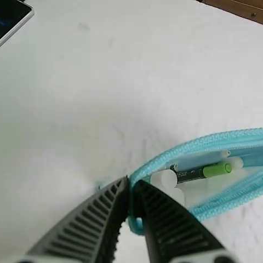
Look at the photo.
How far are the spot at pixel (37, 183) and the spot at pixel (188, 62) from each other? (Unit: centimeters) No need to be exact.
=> 29
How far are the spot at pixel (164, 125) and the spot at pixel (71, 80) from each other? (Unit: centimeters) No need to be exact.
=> 16
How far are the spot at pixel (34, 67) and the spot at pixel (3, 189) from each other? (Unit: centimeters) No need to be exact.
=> 19
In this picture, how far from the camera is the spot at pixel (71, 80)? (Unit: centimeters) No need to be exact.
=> 39
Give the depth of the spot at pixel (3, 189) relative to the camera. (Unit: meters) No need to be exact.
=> 0.34
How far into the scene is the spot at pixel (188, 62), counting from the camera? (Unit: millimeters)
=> 396
